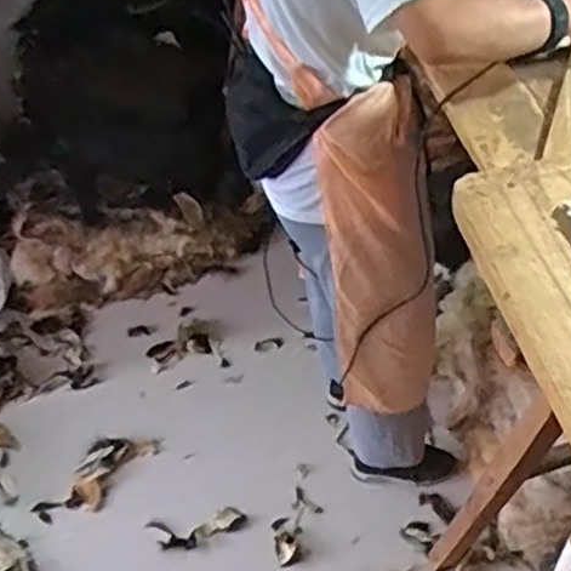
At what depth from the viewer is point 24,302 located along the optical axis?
90.90 inches

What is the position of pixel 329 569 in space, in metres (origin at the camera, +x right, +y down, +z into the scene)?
(0.088, 0.590, 1.557)

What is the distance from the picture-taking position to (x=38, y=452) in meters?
1.902

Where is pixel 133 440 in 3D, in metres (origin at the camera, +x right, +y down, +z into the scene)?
(-0.361, 0.378, 1.906)

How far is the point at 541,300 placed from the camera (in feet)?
2.193

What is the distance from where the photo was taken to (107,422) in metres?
1.959

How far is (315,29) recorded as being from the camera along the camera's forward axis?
3.541 ft

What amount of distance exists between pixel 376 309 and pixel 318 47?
0.435 metres

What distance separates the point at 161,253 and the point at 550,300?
5.761ft

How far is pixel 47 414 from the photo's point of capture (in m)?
2.004

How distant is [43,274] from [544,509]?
153.7cm

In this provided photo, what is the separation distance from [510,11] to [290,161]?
16.26 inches

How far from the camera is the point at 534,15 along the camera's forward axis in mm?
902

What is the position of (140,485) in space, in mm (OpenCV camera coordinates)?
(-332, 463, 1804)

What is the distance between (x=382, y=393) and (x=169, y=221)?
3.511 ft

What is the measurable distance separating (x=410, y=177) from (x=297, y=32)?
0.840ft

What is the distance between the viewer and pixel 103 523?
1.744 metres

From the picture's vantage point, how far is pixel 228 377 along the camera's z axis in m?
2.042
